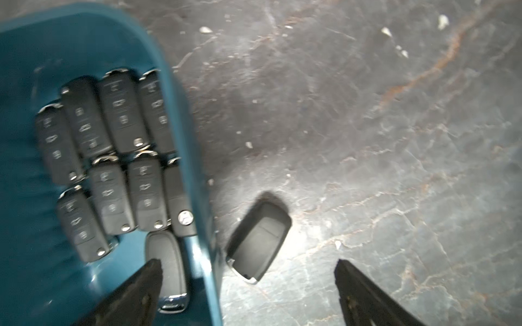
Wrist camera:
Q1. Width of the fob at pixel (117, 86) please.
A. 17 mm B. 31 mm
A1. B

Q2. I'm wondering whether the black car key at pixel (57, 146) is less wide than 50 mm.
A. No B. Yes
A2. B

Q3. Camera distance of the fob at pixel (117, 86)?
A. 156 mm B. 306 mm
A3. A

